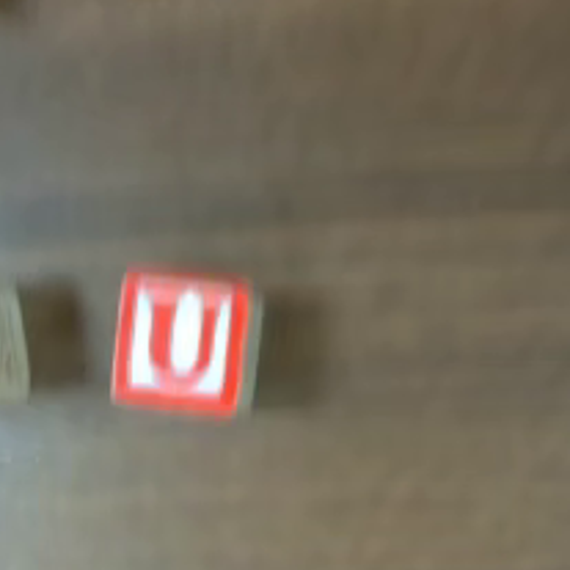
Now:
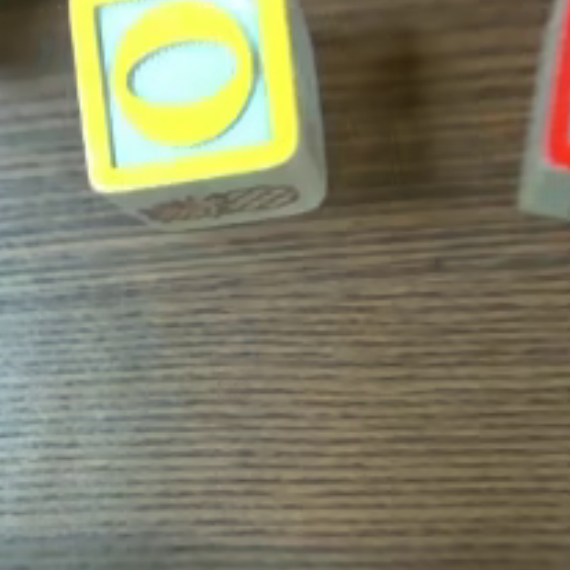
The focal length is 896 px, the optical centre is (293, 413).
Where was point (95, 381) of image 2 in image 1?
out of view
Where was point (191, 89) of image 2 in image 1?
out of view
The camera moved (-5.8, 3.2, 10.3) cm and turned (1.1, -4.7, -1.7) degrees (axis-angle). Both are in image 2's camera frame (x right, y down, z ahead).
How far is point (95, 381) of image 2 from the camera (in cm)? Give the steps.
Match in image 1: out of view, so can't triangulate
Depth ≈ 15.5 cm
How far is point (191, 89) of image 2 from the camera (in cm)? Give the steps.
Match in image 1: out of view, so can't triangulate
Depth ≈ 12.0 cm
